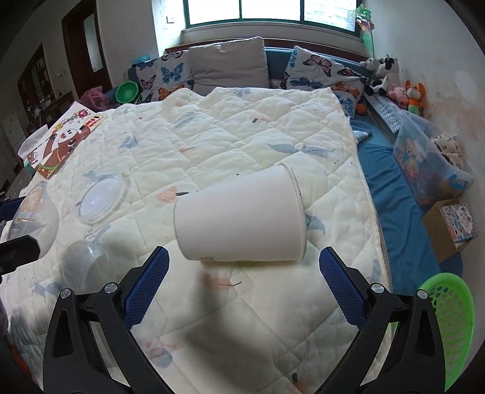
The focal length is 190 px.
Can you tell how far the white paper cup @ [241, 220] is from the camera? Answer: Approx. 4 inches
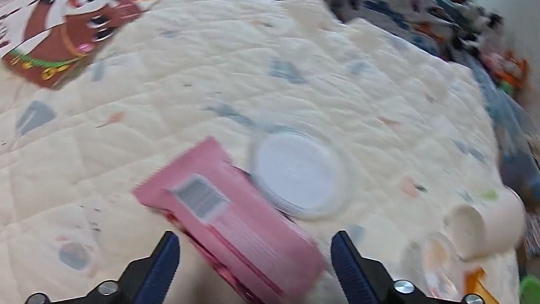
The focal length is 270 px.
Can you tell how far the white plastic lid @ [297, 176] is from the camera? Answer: Approx. 9 inches
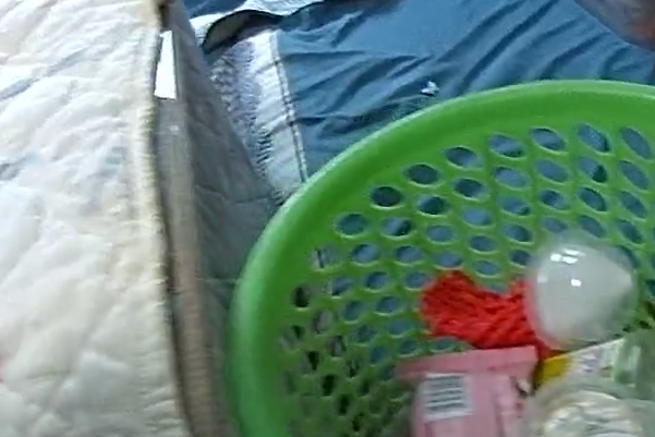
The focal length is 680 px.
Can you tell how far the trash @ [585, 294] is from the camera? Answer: Approx. 14 inches
